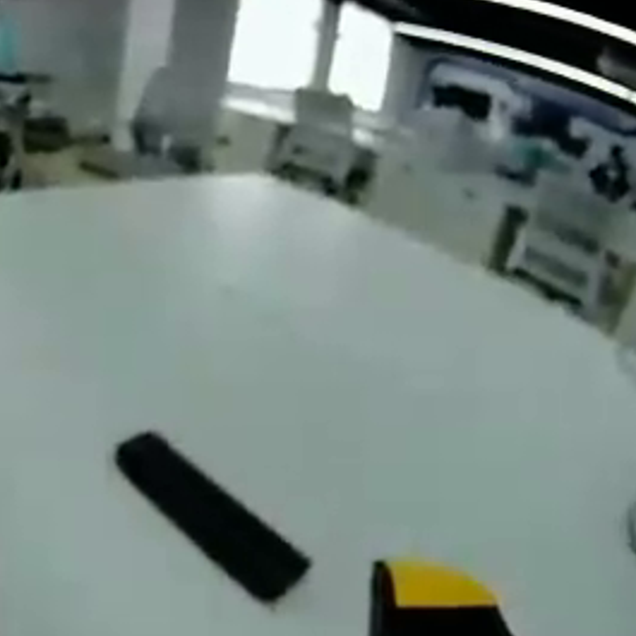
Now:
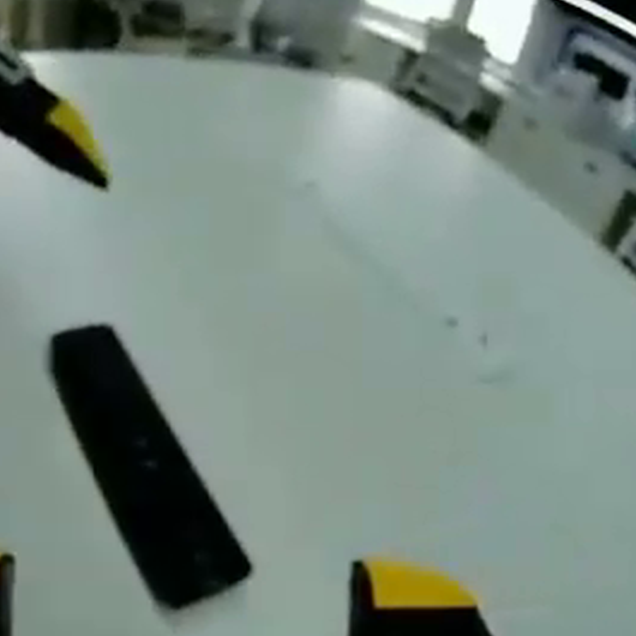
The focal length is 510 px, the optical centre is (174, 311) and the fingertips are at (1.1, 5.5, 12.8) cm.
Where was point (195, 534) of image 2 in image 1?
[243, 540]
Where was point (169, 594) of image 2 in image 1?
[258, 589]
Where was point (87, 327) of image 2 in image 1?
[129, 433]
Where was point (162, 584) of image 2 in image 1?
[250, 583]
